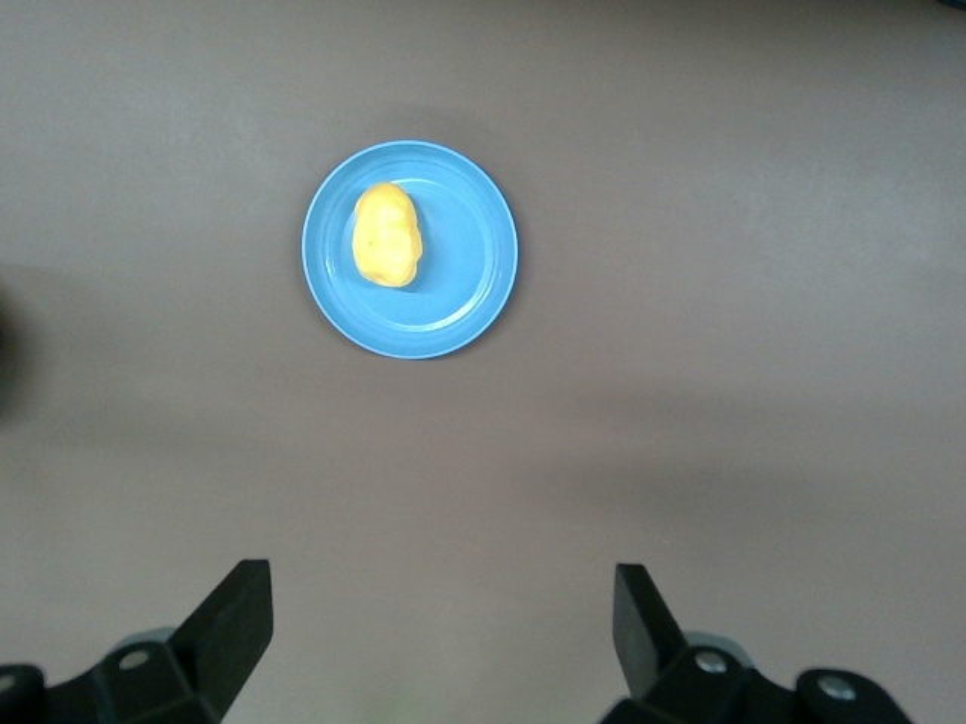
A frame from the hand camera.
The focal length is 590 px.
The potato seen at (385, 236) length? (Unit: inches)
Approx. 3.5 inches.
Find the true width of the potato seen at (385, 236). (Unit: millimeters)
Approx. 59 millimeters.
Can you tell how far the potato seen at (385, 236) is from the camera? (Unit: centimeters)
Approx. 51.0 centimeters.
